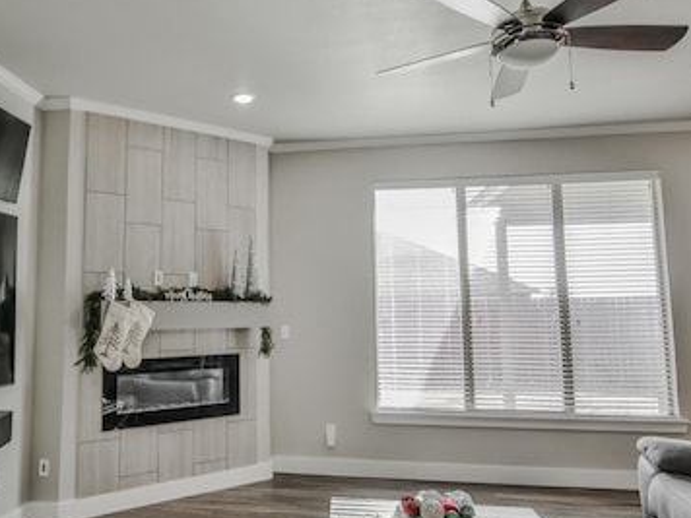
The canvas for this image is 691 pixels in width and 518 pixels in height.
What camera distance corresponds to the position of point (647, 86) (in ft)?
14.6

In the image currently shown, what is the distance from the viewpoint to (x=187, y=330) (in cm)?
446

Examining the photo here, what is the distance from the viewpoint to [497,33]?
250cm

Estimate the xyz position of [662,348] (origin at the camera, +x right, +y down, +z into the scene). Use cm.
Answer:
(235, 67, 518)

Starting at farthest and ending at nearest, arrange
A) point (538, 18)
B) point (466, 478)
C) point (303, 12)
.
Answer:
point (466, 478) → point (303, 12) → point (538, 18)

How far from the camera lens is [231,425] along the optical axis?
4.79 metres

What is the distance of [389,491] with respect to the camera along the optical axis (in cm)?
476

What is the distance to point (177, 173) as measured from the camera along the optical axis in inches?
180

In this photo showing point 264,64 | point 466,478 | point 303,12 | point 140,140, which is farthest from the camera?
point 466,478

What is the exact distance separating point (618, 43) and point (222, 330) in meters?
3.24

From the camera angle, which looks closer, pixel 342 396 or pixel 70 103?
pixel 70 103

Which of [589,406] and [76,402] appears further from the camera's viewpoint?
[589,406]

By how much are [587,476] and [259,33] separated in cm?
411

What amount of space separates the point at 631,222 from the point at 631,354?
1022mm

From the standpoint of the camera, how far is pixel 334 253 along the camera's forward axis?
5360mm

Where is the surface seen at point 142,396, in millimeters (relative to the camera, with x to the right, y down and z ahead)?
(-1461, 993, 4267)

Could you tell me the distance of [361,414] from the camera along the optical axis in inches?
206

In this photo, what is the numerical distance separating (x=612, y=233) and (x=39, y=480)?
461 centimetres

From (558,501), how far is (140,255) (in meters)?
3.45

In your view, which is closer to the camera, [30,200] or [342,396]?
[30,200]

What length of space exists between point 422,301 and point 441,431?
105cm

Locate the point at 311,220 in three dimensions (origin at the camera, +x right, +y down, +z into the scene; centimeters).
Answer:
(-32, -34, 538)

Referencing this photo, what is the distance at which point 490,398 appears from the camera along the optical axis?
5.22m
